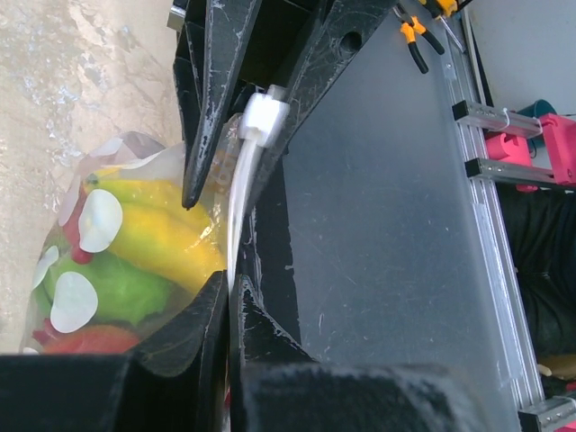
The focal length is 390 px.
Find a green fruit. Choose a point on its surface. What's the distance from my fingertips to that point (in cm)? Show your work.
Where the fingertips would meet: pixel (232, 282), depth ≈ 14.8 cm
Green fruit: pixel (133, 292), depth ≈ 17.6 cm
Ahead = object depth - fingertip depth = 17.6 - 14.8 = 2.8 cm
Right of the fingertips ≈ -4.6 cm
Down from the fingertips ≈ 0.9 cm
Straight-line distance = sqrt(ahead^2 + right^2 + down^2) = sqrt(2.8^2 + (-4.6)^2 + 0.9^2) = 5.5 cm
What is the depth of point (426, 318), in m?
0.557
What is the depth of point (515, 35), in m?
2.187
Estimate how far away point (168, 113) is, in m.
0.442
